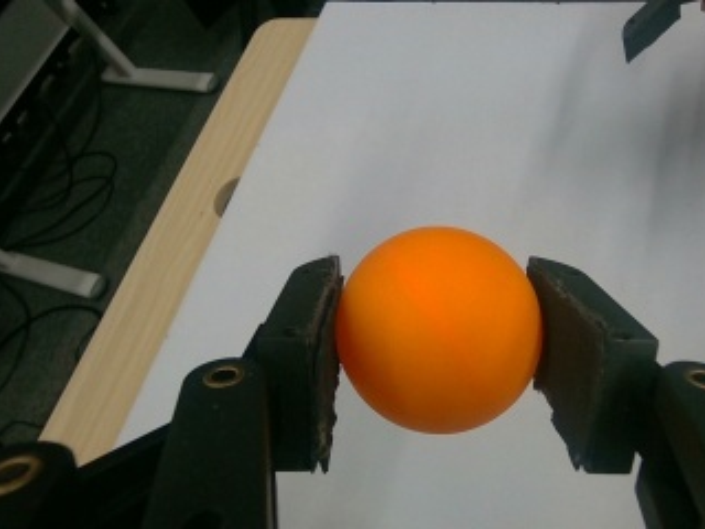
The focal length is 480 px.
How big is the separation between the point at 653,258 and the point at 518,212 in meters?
0.10

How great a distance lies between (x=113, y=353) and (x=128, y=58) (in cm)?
167.1

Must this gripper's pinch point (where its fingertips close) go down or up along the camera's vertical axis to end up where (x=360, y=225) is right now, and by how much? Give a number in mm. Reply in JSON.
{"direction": "up", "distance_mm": 39}

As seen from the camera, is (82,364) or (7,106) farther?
(7,106)

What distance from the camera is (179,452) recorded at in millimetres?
56

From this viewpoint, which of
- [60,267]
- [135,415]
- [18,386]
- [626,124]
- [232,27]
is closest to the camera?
[626,124]

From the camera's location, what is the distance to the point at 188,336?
408 mm

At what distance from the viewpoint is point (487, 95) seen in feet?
1.37

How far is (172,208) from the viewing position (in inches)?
19.93

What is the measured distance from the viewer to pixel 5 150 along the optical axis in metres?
1.76

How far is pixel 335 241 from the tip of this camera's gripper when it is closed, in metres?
0.29

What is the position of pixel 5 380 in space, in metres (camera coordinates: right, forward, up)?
(-0.917, 1.335, -0.307)

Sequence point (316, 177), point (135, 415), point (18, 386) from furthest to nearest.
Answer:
point (18, 386), point (316, 177), point (135, 415)

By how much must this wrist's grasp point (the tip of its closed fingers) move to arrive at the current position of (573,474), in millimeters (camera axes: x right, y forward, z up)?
(115, 168, -122)

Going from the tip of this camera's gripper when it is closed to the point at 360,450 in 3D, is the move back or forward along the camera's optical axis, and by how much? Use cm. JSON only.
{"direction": "forward", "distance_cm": 21.5}

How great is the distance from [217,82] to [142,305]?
1299 mm

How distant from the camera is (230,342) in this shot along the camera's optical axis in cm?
39.3

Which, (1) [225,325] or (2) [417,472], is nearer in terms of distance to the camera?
(2) [417,472]

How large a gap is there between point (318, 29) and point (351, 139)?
16.4 centimetres

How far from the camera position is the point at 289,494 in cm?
32.8

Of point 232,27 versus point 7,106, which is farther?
point 232,27

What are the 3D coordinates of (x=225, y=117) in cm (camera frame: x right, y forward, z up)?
(-13.9, 53.9, 16.2)

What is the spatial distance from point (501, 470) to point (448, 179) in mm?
225

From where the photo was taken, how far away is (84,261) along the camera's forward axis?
4.679 feet

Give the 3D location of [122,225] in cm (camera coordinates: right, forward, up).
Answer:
(-66.6, 144.0, 11.2)

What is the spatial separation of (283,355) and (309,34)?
523 mm

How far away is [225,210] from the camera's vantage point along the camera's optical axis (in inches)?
17.89
